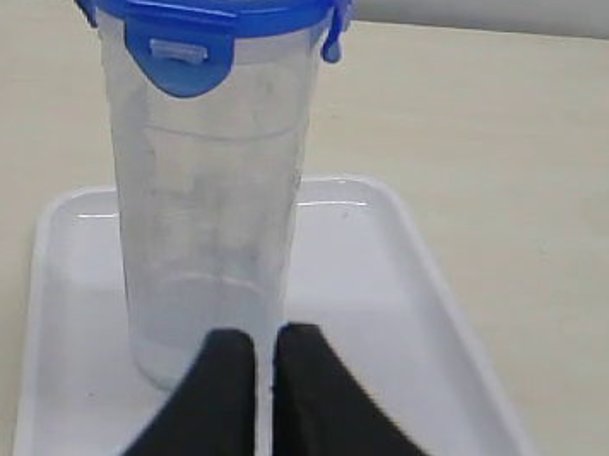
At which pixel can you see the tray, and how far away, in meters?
(74,327), 0.384 meters

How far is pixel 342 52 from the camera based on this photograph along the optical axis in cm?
65.4

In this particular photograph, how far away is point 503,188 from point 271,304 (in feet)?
0.696

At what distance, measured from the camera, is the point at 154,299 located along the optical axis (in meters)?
0.331

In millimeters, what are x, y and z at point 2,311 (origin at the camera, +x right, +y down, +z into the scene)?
(-142, 39, 389)

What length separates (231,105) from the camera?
0.270 meters

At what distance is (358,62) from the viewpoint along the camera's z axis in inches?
25.15

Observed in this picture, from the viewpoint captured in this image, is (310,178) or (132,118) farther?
(310,178)

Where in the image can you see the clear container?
(207, 216)

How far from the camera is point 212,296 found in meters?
0.327

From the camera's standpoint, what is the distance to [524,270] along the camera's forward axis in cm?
44.9

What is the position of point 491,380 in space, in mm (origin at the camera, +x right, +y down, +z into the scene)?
(78, 64, 368)

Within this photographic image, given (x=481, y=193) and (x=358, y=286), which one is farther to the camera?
(x=481, y=193)

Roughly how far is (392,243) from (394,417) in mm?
118

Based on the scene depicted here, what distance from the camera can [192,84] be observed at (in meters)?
0.261

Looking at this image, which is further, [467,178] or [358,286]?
[467,178]

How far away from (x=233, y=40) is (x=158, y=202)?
75mm

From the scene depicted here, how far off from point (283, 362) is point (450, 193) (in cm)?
41.1

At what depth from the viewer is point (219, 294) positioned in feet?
1.075
